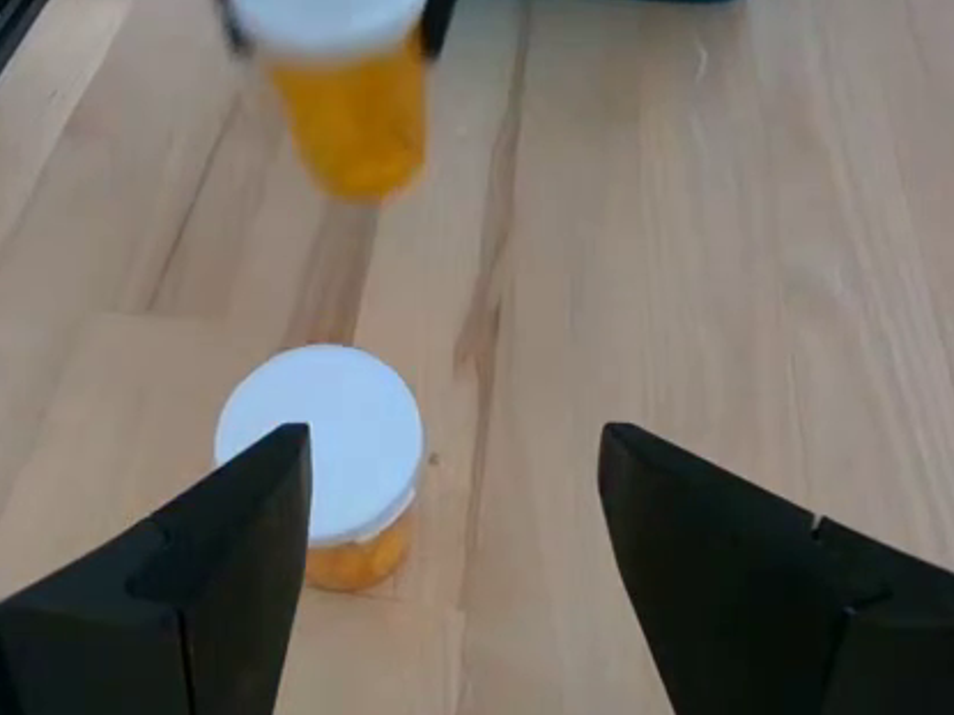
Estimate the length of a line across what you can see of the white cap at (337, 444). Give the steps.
Physical size ≈ 4.6 cm
Edge pixels: (253, 372), (408, 505)
Size in pixels = √((408 - 253)² + (505 - 372)²) = 204 px
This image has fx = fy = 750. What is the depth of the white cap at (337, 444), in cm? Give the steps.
Distance from the camera = focal length × physical size / size in pixels = 750 × 4.6 / 204 = 16.9 cm
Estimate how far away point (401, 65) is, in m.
0.166
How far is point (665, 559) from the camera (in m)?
0.086
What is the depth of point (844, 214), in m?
0.263
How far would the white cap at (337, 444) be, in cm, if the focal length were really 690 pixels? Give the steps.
Distance from the camera = focal length × physical size / size in pixels = 690 × 4.6 / 204 = 15.6 cm
